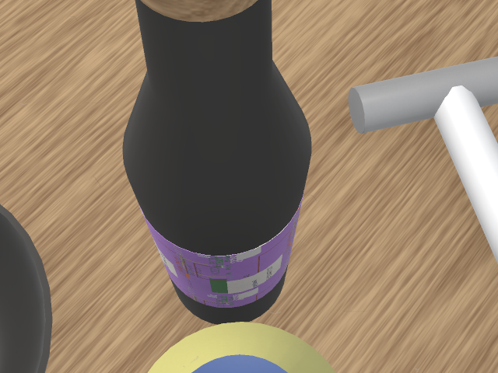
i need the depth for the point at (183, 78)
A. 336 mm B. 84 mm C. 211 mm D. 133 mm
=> D
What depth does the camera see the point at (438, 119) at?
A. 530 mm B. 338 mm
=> B
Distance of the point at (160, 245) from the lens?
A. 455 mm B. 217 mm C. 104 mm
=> B
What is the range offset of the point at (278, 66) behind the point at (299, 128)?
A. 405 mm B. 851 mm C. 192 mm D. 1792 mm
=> C
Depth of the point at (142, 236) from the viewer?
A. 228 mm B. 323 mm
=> B
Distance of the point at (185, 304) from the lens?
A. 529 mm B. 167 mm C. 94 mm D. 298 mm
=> D
